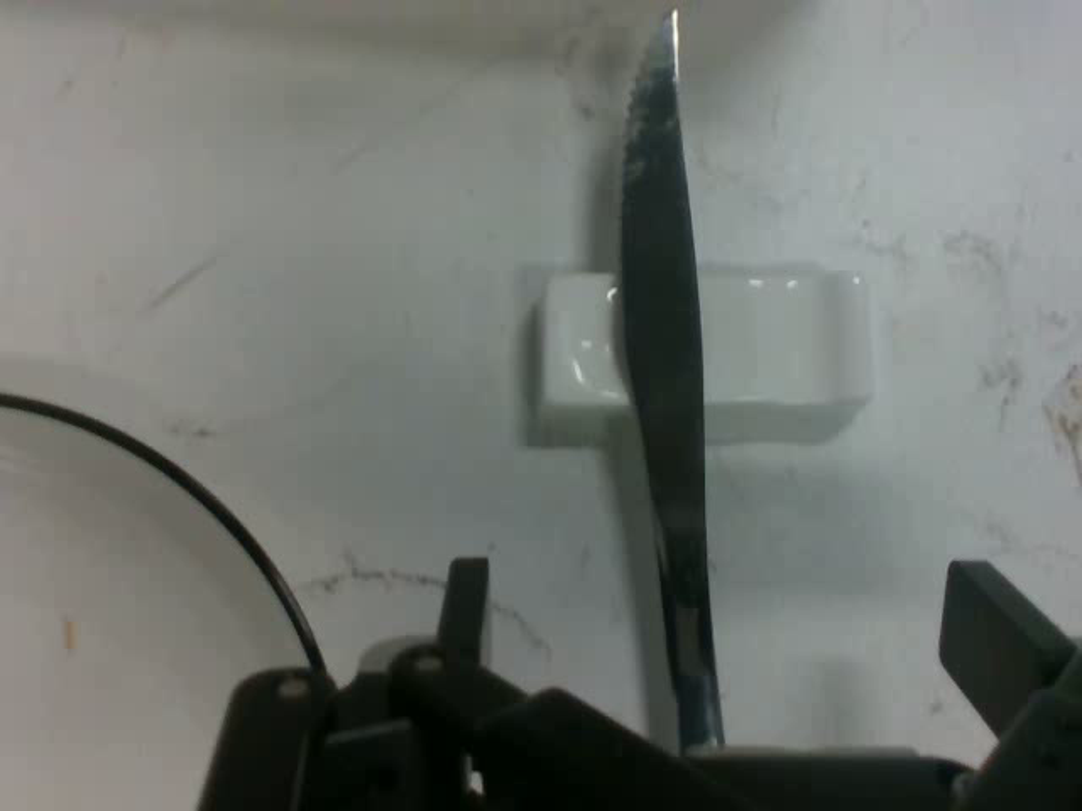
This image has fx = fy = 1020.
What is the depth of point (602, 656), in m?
0.23
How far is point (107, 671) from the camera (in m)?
0.22
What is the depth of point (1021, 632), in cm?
14.0
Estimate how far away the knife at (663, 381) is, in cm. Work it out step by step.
Actual size ~ 1.5 cm
Opposite edges: (631, 384), (701, 379)
Size in pixels = sqrt((701 - 631)**2 + (384 - 379)**2) = 70 px
Distance = focal length * actual size / size in pixels = 1020 * 1.5 / 70 = 21.9 cm
